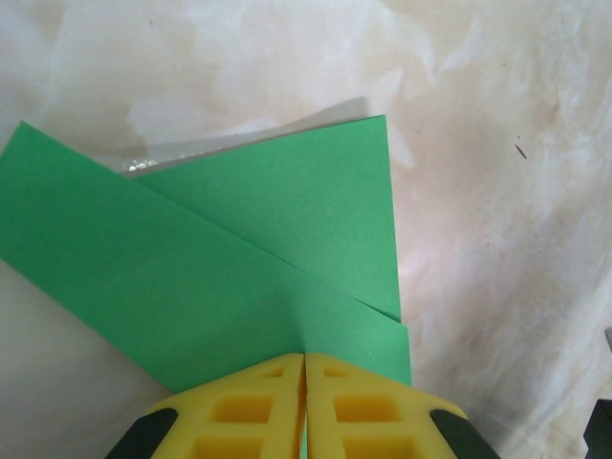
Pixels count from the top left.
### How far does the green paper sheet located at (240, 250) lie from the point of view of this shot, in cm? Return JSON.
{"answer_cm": 7.6}

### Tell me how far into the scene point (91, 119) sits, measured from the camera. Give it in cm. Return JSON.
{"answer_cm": 6.0}

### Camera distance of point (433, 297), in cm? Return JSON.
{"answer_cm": 12.0}

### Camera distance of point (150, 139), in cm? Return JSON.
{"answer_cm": 6.5}

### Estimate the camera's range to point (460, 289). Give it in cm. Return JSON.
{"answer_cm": 12.9}

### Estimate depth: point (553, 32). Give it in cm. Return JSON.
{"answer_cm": 13.2}

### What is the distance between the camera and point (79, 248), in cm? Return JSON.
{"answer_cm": 6.0}

